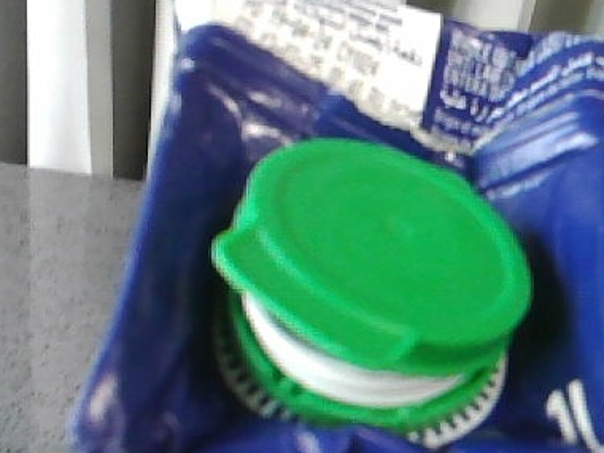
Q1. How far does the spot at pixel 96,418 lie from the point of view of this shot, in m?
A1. 0.062 meters.

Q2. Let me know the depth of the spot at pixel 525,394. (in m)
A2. 0.078 meters.

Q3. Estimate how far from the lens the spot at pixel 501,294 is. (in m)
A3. 0.073 meters.

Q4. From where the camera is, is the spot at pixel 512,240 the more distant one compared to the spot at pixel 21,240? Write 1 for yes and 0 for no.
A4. 0

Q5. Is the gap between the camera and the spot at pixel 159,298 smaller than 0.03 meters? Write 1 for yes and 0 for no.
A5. 0

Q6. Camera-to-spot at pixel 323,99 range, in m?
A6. 0.092 meters.

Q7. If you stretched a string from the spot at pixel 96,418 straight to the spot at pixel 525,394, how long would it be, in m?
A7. 0.042 meters.

